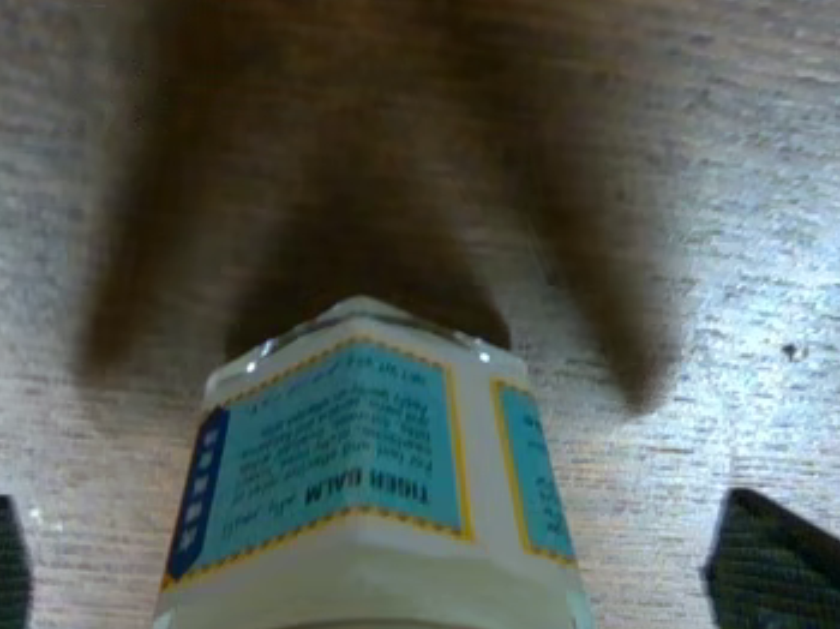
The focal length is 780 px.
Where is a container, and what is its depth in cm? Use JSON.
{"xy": [370, 558], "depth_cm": 6.1}
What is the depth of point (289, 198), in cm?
8.6
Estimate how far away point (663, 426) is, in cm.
10.6
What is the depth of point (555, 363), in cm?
10.0
